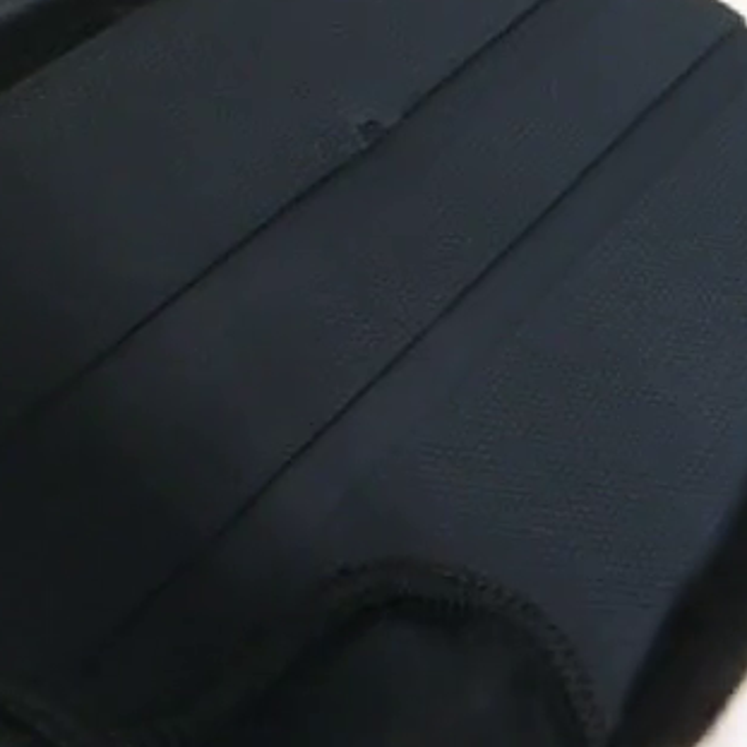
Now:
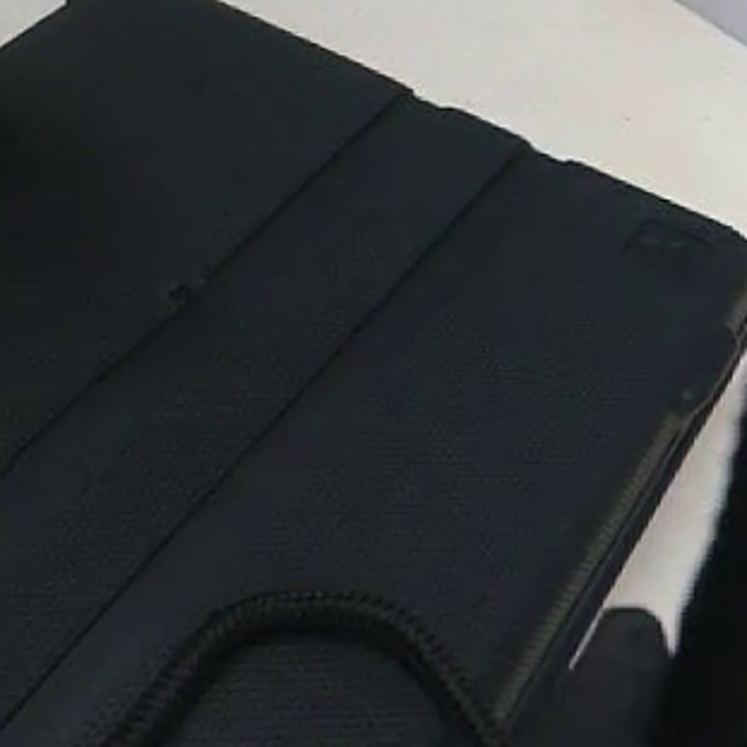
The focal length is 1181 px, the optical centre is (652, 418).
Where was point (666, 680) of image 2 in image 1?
on the gripper
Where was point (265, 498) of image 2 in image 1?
[421, 348]
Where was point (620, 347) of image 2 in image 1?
out of view
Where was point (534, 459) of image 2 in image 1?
[708, 366]
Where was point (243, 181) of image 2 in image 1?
[439, 2]
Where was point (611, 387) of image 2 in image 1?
out of view
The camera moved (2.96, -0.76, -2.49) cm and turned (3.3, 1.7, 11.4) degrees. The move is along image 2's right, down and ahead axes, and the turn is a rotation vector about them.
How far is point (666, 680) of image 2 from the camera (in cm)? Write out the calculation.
Match in image 1: it moves with the camera, so can't triangulate
Estimated depth ≈ 9.7 cm
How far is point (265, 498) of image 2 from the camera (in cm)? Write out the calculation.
Match in image 1: (421, 348)
Lens distortion: small
Without the rotation = (421, 348) rotated by (-3.3, -1.7, -11.4) degrees = (382, 466)
Parallax in x = 382 − 265 = 117 px
Pixels from centre = 382 − 652 = -270 px
Depth = (focal length × move right − pixels from centre × move ahead) / parallax = (1181 × 2.96 − (-270) × (-2.49)) / 117 = (3495.76 − 672.3) / 117 = 2823.46 / 117 = 24.1 cm
